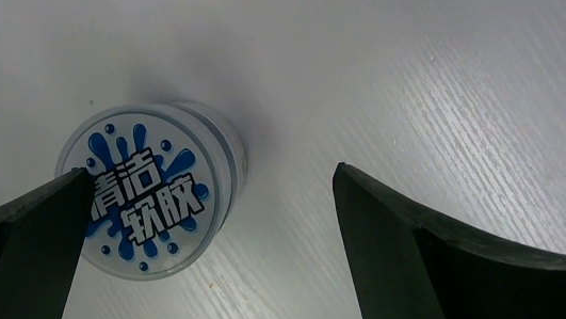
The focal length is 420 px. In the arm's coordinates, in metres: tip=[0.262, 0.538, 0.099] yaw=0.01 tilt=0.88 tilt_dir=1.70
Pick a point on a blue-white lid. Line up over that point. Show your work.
Blue-white lid: at (142, 198)
Where the gripper would land: (212, 174)
Error right in the picture ~ -0.023 m
Error up in the picture ~ -0.008 m
Picture right, in the arm's axes = (cos(yaw), sin(yaw)) = (cos(0.01), sin(0.01)) = (1.000, 0.010)
Picture up, in the arm's axes = (-sin(yaw), cos(yaw)) = (-0.010, 1.000)
Move = error right * picture right + error up * picture up = -0.023 * (1.000, 0.010) + (-0.008) * (-0.010, 1.000) = (-0.023, -0.008) m
New position = tip + move = (0.262, 0.538) + (-0.023, -0.008) = (0.239, 0.530) m
Length of the move = sqrt((-0.023)**2 + (-0.008)**2) = 0.024 m
Lined up already (within 0.02 m)? 0.024 >= 0.02, so no
